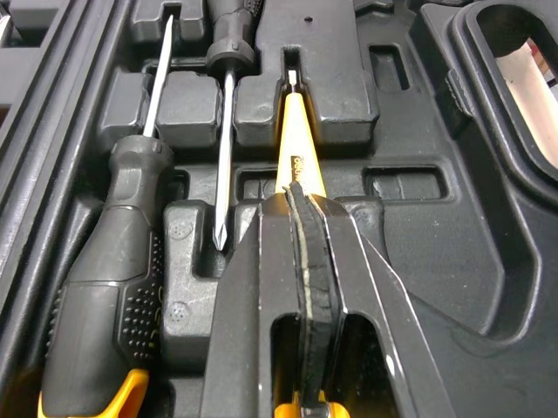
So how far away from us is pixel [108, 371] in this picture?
79 mm
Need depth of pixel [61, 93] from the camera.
124 mm
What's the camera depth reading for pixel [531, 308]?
93 mm
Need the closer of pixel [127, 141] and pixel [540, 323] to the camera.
Pixel [540, 323]
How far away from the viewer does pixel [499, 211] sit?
110 mm
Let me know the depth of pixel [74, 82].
126 mm
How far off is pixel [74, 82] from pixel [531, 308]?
166 mm
